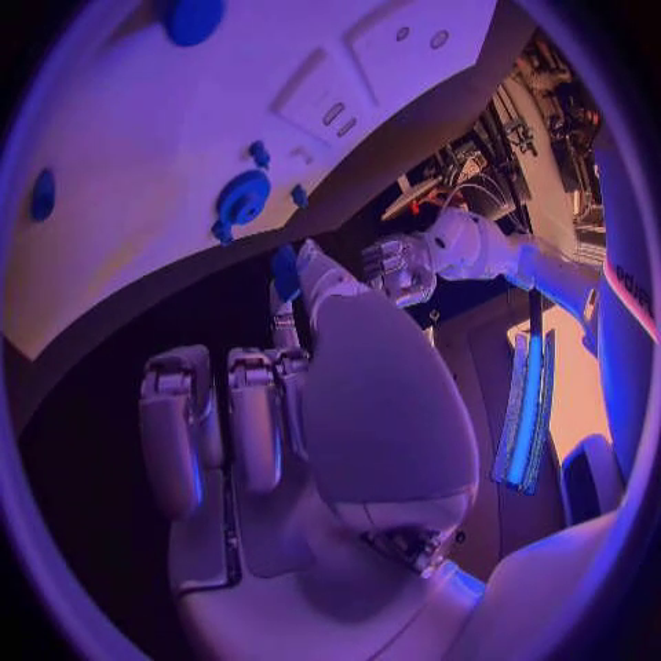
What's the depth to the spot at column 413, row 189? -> 1.213 meters
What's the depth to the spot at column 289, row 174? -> 0.193 meters
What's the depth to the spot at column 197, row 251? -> 0.192 meters
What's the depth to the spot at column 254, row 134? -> 0.109 meters
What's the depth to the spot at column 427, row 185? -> 1.149 meters
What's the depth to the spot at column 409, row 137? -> 0.260 meters
